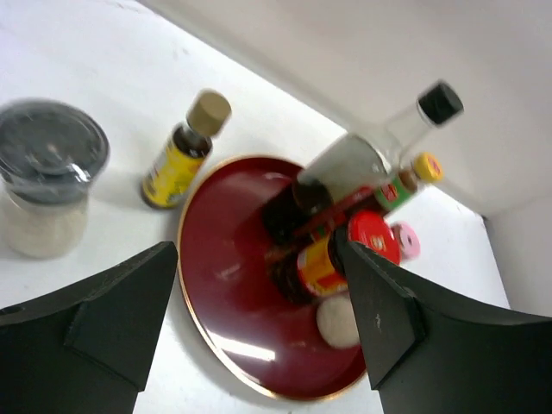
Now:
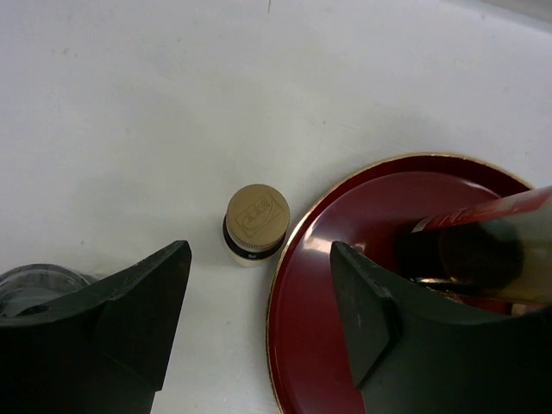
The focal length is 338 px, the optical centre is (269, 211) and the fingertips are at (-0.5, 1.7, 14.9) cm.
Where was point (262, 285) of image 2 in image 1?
[168, 228]
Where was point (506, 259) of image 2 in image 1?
[323, 195]
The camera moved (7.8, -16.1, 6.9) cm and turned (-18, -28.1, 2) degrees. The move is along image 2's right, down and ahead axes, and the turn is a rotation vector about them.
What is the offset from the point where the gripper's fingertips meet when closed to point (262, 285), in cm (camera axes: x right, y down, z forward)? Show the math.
Same point in image 1: (168, 228)
Lens distortion: small
Without the rotation = (168, 228) rotated by (18, 28.1, -2) degrees = (337, 119)
Shift in y = 119 − 285 = -166 px
Pixels from centre = 119 − 211 = -92 px
Depth = (focal length × move down − pixels from centre × move ahead) ÷ shift = (338 × (-16.1) − (-92) × 6.9) ÷ (-166) = (-5441.8 − (-634.8)) ÷ (-166) = -4807 ÷ (-166) = 29.0 cm
Right of the camera = (x − centre x) × depth ÷ focal length = (262 − 269) × 29.0 ÷ 338 = -0.6 cm
Down from the camera = (y − centre y) × depth ÷ focal length = (285 − 211) × 29.0 ÷ 338 = 6.3 cm
From the fingertips = (right, down, depth) − fingertips = (-0.6, 6.3, 29.0) − (-0.5, 1.7, 14.9) = (-0.1, 4.6, 14.1) cm
Would closing now pinch that exact spot? no
